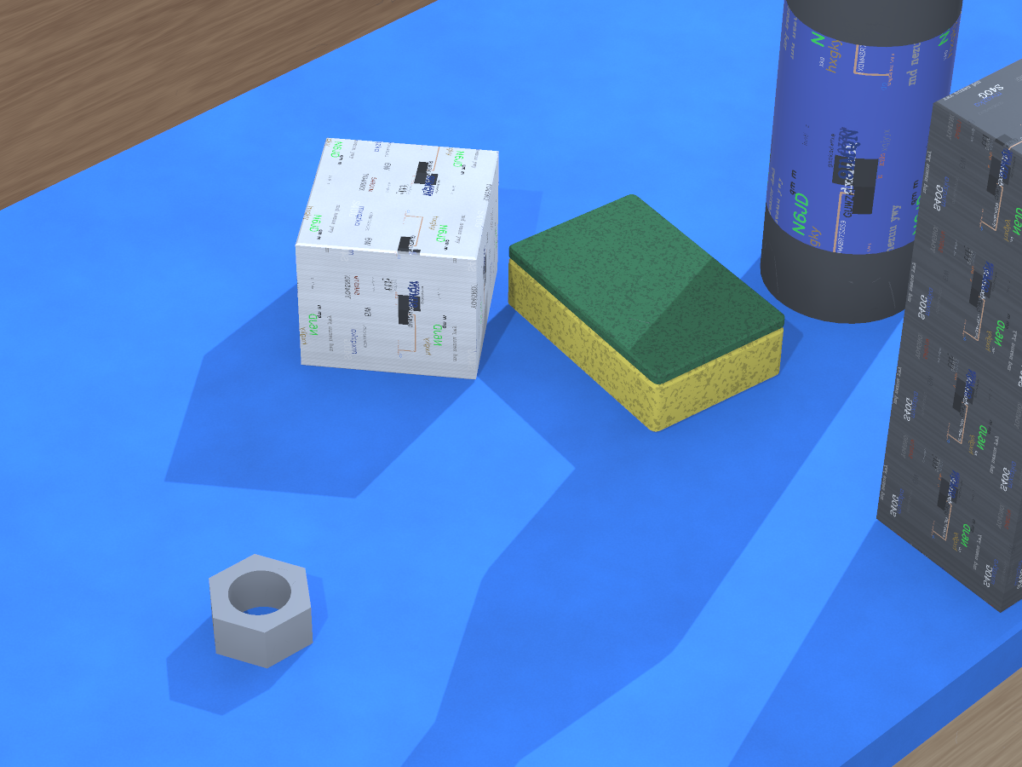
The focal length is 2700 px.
measured depth of the sponge seen at [645, 311]	46.5 inches
measured depth of the nut seen at [264, 630]	41.3 inches
measured depth of the box seen at [398, 258]	45.5 inches
measured depth of the point at [456, 508]	44.6 inches
measured depth of the point at [463, 198]	46.6 inches
